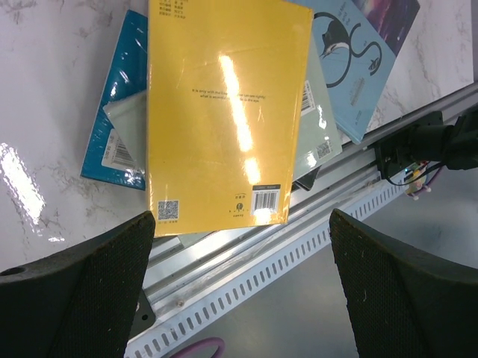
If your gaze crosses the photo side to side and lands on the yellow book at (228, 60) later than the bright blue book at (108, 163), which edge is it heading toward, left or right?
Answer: right
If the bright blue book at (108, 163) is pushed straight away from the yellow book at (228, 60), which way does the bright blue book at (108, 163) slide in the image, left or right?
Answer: left
